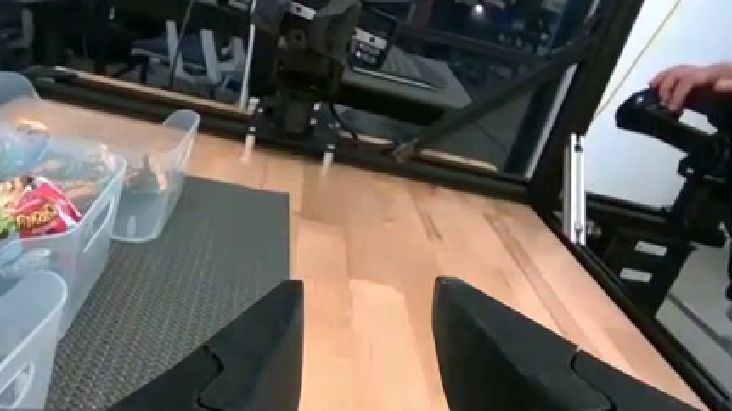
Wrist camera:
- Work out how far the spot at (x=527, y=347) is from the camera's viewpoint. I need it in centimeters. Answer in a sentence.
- The estimated depth of the spot at (x=527, y=347) from the camera is 8 centimeters.
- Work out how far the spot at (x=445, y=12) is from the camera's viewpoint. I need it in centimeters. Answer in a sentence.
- The estimated depth of the spot at (x=445, y=12) from the camera is 380 centimeters.
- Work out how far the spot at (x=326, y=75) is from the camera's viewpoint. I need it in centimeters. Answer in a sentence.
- The estimated depth of the spot at (x=326, y=75) from the camera is 71 centimeters.
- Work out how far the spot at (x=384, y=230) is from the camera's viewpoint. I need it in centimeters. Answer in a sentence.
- The estimated depth of the spot at (x=384, y=230) from the camera is 60 centimeters.
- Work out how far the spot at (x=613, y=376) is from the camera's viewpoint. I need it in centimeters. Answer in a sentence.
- The estimated depth of the spot at (x=613, y=376) from the camera is 7 centimeters.
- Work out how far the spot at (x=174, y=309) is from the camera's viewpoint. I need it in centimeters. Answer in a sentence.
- The estimated depth of the spot at (x=174, y=309) from the camera is 37 centimeters.
